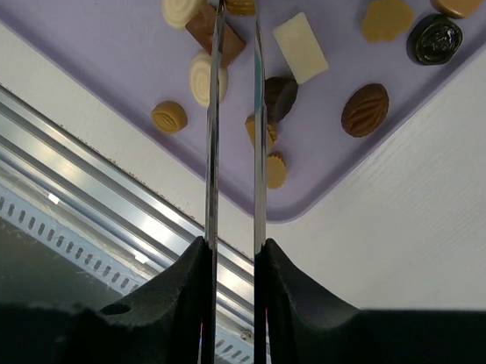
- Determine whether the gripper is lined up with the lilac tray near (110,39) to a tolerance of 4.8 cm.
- Nope
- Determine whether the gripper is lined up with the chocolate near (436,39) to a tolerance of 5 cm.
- Nope
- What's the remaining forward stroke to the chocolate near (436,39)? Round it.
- 11 cm
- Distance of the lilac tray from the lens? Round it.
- 24 cm
